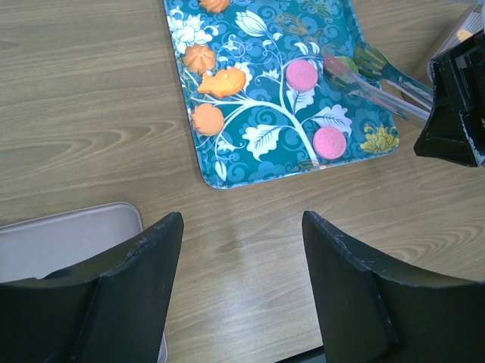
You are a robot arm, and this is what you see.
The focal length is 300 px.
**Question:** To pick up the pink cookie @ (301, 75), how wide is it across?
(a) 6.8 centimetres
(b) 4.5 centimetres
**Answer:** b

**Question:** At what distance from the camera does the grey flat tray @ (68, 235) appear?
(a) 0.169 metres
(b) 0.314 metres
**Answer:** b

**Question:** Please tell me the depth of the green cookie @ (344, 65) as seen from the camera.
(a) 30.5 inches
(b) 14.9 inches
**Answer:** b

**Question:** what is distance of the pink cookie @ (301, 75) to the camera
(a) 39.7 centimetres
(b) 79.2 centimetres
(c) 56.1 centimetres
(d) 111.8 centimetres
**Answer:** a

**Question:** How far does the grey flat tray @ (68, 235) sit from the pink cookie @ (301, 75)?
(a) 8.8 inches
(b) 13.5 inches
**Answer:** b

